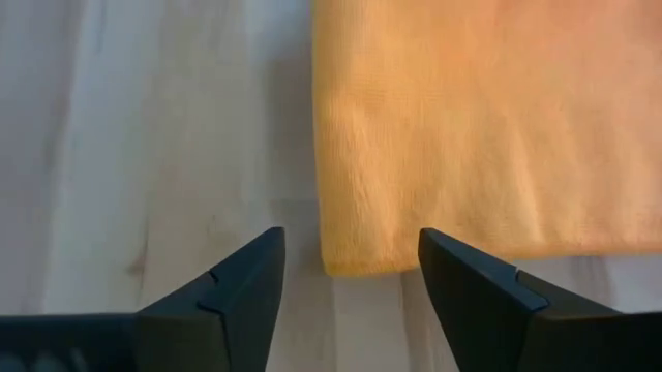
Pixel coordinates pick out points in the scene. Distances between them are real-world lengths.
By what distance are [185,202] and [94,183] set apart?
0.154 feet

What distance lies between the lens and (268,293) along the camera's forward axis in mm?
82

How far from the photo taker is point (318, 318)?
0.151m

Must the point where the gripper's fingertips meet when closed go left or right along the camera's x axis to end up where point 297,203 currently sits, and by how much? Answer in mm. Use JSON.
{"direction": "left", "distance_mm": 26}

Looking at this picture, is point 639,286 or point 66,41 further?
point 66,41

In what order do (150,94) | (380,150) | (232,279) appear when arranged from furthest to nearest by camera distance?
(150,94), (380,150), (232,279)

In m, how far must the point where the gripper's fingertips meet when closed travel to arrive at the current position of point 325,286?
0.054

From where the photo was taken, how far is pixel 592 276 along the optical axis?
156 millimetres

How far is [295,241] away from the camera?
0.158m

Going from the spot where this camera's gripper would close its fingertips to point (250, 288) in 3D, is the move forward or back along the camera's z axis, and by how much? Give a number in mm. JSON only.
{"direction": "back", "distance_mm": 40}

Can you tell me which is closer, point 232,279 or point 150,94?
point 232,279

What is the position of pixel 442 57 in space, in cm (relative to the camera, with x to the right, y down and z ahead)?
(5.6, -6.4, 16.7)

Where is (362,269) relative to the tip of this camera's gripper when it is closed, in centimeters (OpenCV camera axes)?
(0.3, 1.6, 2.8)

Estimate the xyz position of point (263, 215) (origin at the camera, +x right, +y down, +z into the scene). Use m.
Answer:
(-0.032, 0.014, 0.161)

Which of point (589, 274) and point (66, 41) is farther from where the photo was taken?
point (66, 41)

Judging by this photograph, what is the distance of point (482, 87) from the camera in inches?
6.56

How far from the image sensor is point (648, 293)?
15.5 centimetres

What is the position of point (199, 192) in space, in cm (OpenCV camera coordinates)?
(-6.3, 0.4, 16.2)

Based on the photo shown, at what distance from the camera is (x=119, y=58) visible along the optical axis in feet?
0.587

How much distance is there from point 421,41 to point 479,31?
0.108 ft

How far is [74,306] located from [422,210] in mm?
163

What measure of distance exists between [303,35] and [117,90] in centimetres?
10.2

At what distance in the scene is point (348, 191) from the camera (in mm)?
142

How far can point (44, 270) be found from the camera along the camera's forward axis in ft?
0.507

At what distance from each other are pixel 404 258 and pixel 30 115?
0.200m

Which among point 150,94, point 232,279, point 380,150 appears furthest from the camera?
point 150,94

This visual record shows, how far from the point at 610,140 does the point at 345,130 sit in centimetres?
13.1
